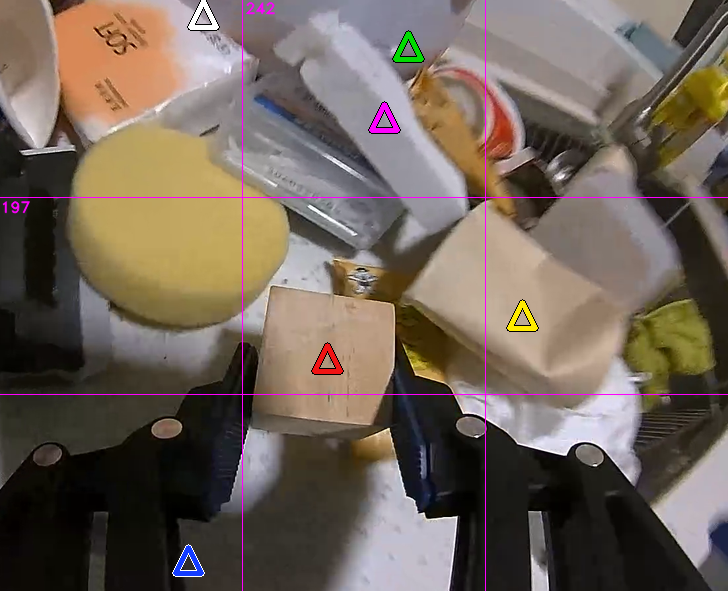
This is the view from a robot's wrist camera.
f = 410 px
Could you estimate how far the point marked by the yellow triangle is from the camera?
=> Around 14.5 centimeters.
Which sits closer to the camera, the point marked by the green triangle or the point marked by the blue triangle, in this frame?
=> The point marked by the blue triangle.
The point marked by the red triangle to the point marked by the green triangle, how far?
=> Around 17.8 centimeters.
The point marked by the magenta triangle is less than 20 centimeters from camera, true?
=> Yep.
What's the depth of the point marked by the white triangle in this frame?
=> Around 16.6 centimeters.
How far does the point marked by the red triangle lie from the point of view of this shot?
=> Around 10.2 centimeters.
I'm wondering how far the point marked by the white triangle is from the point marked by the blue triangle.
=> Around 25.0 centimeters.
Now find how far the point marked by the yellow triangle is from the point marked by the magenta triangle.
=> Around 9.2 centimeters.
